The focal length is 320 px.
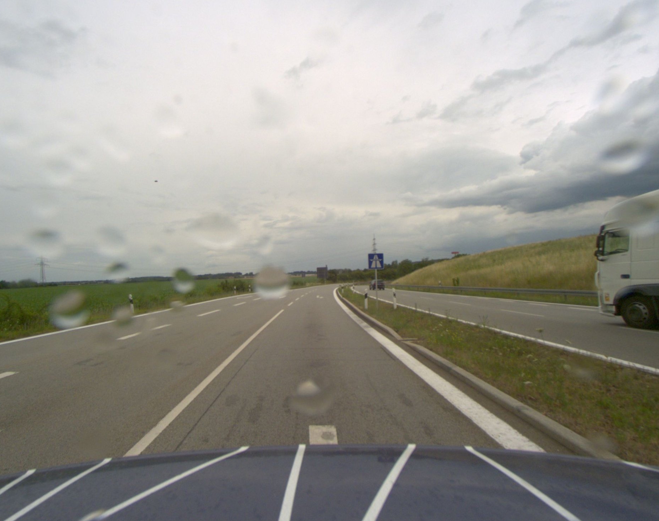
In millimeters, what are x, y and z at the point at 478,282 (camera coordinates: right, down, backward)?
(16580, 2561, -38049)

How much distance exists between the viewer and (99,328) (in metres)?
11.5

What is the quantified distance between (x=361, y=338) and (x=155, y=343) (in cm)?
567

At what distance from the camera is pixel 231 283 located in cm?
4414

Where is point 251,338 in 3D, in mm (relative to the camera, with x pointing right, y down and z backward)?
(-2267, 2225, -8988)

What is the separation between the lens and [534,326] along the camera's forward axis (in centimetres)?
1114

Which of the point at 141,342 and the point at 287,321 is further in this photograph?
the point at 287,321

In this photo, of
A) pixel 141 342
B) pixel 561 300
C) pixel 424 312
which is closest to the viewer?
pixel 141 342

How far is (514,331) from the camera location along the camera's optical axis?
996 cm

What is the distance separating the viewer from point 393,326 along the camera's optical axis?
35.3 feet

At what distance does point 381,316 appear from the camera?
44.4 feet

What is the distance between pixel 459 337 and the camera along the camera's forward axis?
28.7 feet

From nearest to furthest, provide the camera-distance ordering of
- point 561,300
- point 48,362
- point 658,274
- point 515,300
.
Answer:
point 48,362, point 658,274, point 561,300, point 515,300

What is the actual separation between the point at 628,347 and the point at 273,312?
503 inches

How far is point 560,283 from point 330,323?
76.2 feet

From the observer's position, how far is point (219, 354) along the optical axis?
278 inches

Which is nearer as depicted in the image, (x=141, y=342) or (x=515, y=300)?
(x=141, y=342)

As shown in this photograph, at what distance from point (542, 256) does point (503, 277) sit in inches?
374

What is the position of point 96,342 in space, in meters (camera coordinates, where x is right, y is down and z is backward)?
(-6.67, 2.31, -8.56)

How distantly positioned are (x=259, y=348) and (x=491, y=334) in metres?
5.77

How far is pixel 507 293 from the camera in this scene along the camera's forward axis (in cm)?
2968

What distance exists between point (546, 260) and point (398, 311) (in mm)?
28888

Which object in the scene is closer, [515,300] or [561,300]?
[561,300]
